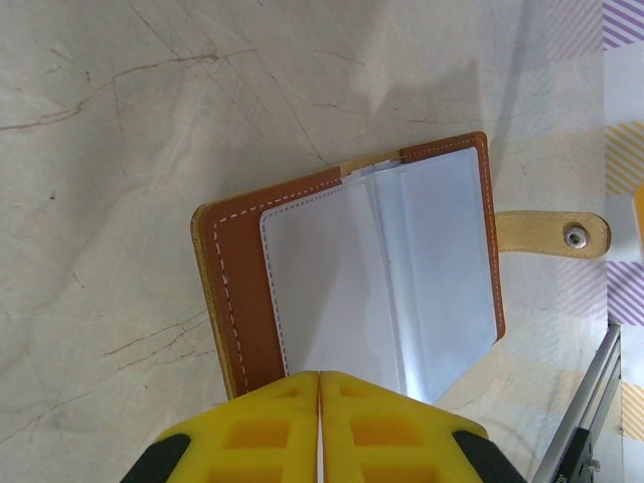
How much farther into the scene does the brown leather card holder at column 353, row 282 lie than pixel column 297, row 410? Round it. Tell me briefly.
Just about 5 cm.
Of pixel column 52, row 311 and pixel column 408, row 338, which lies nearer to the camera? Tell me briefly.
Looks like pixel column 52, row 311.
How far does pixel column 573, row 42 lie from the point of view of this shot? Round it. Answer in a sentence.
I'd estimate 33 cm.
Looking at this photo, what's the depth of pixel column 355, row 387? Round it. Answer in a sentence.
The depth is 8 cm.
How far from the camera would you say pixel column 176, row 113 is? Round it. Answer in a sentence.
It's 9 cm away.
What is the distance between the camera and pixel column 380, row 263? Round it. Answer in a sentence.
Its depth is about 14 cm.
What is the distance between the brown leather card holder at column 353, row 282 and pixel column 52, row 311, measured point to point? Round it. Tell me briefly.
~8 cm
